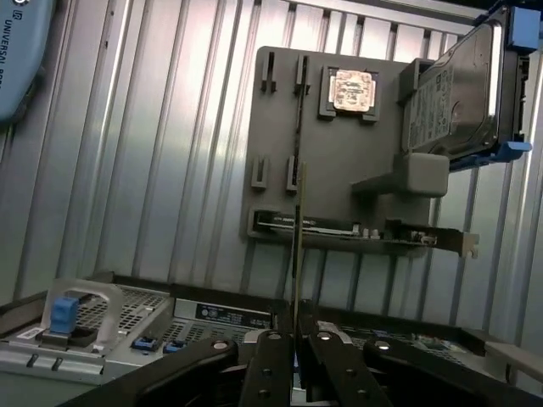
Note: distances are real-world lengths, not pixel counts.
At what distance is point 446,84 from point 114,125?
0.328m

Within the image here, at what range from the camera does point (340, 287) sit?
36.6 cm

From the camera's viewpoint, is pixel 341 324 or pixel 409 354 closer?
pixel 409 354

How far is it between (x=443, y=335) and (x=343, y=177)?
0.198m

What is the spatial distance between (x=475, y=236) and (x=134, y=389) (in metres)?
0.251

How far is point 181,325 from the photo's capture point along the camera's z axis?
0.321 m

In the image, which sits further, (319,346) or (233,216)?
(233,216)

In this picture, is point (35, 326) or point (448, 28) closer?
point (35, 326)

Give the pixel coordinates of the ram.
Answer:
[297, 246]

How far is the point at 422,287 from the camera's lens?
0.371 meters

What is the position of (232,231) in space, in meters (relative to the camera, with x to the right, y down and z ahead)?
(-0.041, 0.025, 0.360)

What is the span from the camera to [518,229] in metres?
0.380

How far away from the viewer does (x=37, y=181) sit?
13.88 inches

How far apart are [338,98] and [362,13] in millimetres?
116

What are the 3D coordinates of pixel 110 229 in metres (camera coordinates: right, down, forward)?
(-0.170, 0.023, 0.353)

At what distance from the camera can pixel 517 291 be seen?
0.377 meters

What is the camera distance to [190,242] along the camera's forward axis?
357 millimetres

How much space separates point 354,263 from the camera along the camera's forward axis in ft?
1.209
